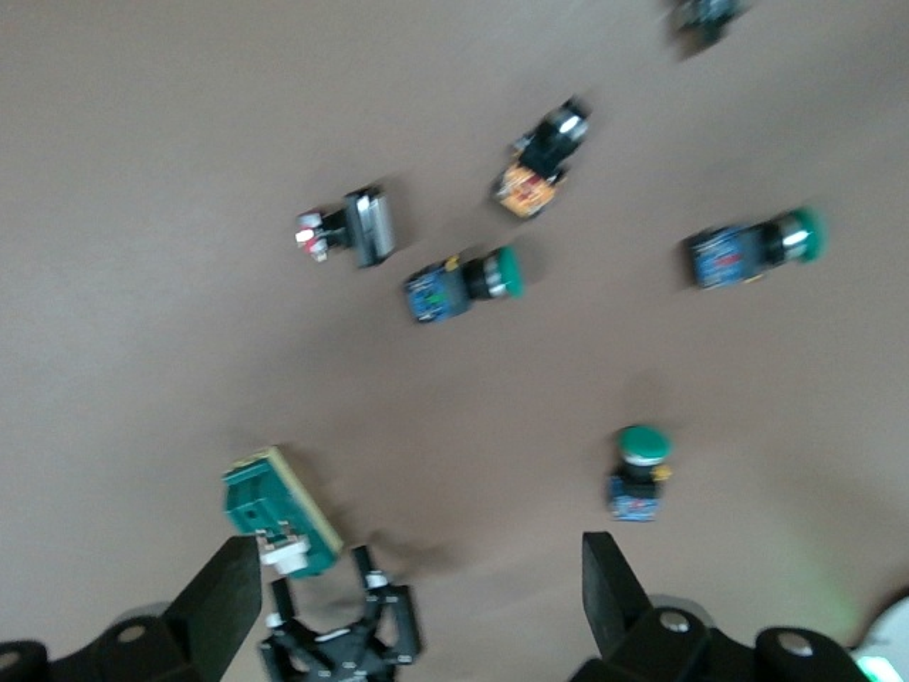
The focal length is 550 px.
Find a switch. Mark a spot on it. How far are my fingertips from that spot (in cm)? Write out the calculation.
Where the fingertips would meet: at (421, 543), depth ≈ 16.4 cm
Switch: at (277, 503), depth ≈ 45.2 cm
Forward = object depth - fingertip depth = 45.2 - 16.4 = 28.8 cm
Right of the fingertips ≈ -13.8 cm
Down from the fingertips ≈ 7.3 cm
Distance = sqrt(forward^2 + right^2 + down^2) = sqrt(28.8^2 + (-13.8)^2 + 7.3^2) = 32.8 cm
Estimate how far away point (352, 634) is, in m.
0.447
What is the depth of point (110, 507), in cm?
50.6
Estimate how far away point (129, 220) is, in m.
0.401
